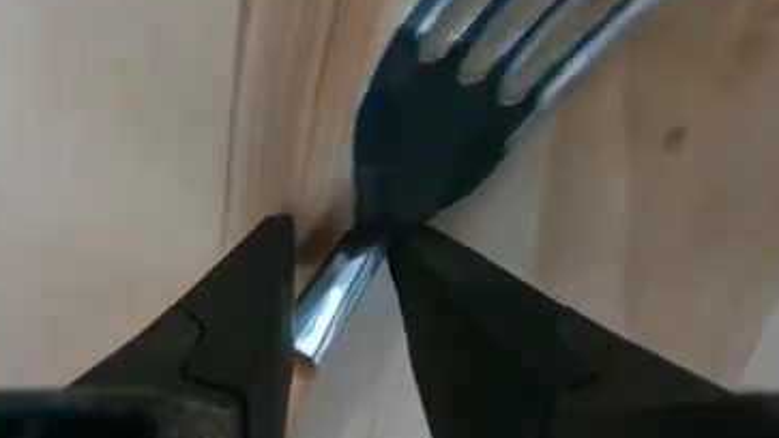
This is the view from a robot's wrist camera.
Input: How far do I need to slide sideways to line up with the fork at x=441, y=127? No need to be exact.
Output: 0.01 m to the right
